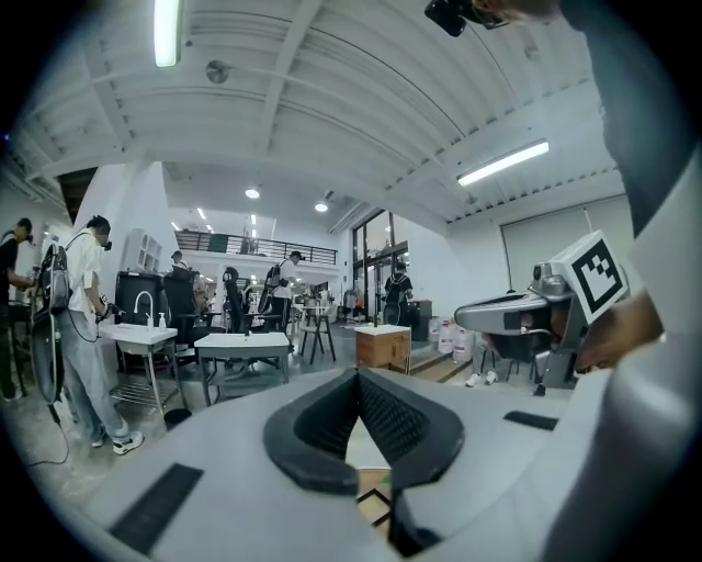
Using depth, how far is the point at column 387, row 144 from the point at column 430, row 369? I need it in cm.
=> 299
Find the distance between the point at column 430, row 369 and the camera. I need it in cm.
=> 209
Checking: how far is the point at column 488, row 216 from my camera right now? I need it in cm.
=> 264
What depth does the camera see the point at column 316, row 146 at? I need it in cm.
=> 161
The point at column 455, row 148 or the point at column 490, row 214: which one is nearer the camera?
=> point at column 455, row 148
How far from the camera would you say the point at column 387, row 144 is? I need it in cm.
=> 159
